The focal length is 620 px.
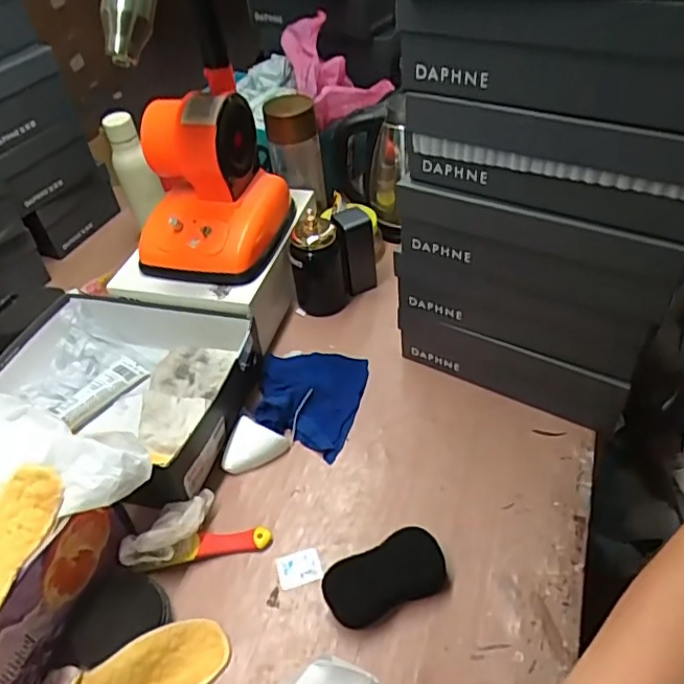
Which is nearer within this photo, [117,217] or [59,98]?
[59,98]

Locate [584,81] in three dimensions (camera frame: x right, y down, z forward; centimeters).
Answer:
(19.6, -21.1, 50.0)

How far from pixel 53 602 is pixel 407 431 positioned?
43.4cm

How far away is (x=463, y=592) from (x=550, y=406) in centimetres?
26.4

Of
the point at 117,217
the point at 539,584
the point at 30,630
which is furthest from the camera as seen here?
the point at 117,217

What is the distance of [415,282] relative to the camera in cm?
77.0

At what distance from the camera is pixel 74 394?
0.844 meters

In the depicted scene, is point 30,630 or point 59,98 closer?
point 30,630

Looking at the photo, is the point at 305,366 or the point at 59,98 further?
the point at 59,98

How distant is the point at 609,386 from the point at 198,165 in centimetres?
58.3

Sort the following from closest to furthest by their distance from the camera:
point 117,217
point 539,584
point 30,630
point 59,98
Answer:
1. point 30,630
2. point 539,584
3. point 59,98
4. point 117,217

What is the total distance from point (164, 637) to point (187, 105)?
62.4 cm

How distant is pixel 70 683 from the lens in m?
0.586

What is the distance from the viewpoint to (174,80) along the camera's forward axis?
951mm

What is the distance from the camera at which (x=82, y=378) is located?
0.862 m

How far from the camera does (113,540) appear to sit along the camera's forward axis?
67.3cm

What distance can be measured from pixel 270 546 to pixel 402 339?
1.090 ft

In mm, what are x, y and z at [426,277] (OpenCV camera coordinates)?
(103, -78, 754)

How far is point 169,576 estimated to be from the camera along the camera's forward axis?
66.9 cm

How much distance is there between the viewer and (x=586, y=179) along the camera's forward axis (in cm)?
57.0

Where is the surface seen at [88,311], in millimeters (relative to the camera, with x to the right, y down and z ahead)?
(-367, -45, 895)

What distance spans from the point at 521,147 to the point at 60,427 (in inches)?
20.67

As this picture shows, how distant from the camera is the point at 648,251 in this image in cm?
57.6
